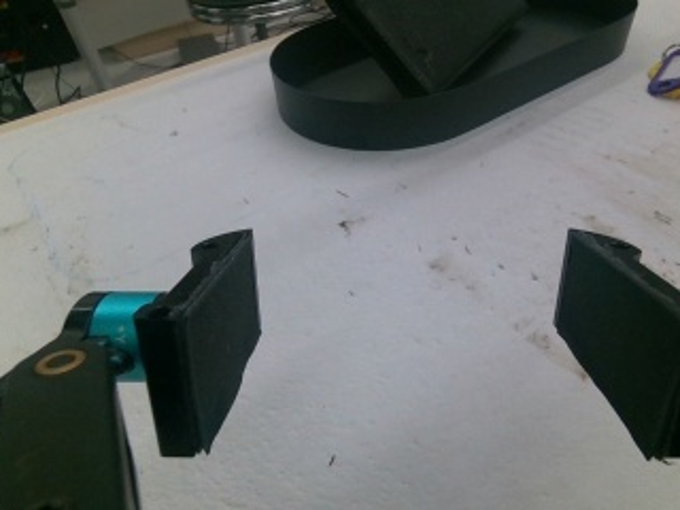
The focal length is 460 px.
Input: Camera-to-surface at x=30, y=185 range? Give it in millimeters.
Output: approx. 283 mm
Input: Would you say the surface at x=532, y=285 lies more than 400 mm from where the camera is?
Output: no
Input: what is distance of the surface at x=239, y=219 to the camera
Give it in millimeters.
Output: approx. 235 mm
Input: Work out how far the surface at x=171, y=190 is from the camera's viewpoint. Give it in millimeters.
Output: approx. 263 mm
